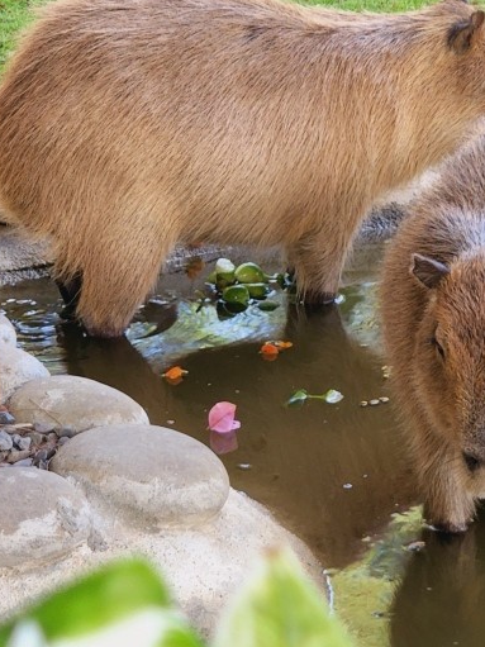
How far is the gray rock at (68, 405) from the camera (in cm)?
361.7
